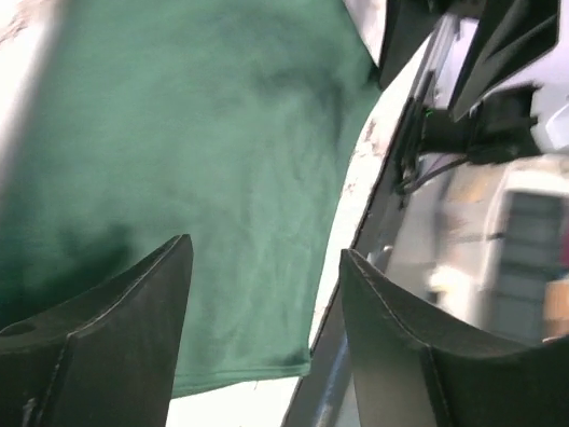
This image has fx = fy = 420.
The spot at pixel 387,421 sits 0.081 meters from the camera.
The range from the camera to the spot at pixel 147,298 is 0.101 meters.
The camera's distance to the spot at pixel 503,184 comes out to 0.853 meters.
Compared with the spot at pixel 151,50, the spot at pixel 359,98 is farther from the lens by 0.184 meters.
